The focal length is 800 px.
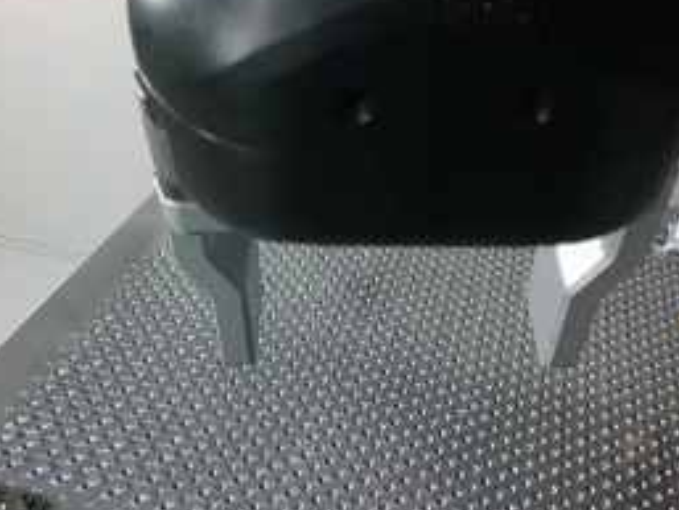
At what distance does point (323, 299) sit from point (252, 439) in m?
0.20

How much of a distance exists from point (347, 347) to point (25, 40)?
1.30m

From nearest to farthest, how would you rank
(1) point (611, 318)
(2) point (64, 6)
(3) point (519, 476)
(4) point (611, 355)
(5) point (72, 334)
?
(3) point (519, 476), (5) point (72, 334), (4) point (611, 355), (1) point (611, 318), (2) point (64, 6)

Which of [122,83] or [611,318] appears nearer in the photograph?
[611,318]

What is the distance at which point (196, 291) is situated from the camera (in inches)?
30.86

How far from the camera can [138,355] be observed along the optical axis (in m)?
0.69

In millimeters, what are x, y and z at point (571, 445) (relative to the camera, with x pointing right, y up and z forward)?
(192, -157, 654)

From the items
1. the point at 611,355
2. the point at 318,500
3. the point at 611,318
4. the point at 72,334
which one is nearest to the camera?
the point at 318,500

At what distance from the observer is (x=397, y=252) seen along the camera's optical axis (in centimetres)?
87.9

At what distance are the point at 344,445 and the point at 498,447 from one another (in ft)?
0.41

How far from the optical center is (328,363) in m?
0.71

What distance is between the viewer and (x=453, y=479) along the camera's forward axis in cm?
61.0

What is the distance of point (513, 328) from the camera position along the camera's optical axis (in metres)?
0.78

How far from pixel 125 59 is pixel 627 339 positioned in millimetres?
1255

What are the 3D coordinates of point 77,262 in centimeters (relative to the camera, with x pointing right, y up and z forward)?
(-65.4, -2.1, 201.5)

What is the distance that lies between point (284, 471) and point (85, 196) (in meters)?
1.45

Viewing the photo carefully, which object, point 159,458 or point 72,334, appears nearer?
point 159,458

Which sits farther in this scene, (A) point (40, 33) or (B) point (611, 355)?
(A) point (40, 33)

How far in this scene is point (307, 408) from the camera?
26.03 inches

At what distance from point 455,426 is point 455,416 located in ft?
0.04

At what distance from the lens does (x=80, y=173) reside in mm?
1871

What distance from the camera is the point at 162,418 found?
25.00 inches

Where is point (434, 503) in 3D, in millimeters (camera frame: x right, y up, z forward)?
(71, -185, 588)
